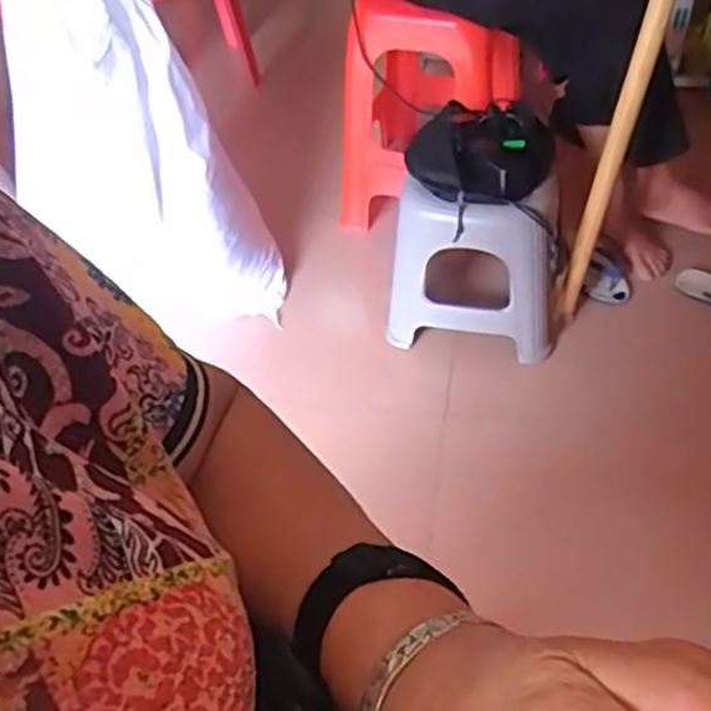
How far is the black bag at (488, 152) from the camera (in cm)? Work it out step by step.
Edges: (404, 154), (555, 154)
Physical span ≈ 25.0 cm
Span in the image = 555 − 404 = 151 px
Focal length ≈ 780 px
Distance = focal length × physical span ÷ span in the image = 780 × 25.0 ÷ 151 = 129.1 cm
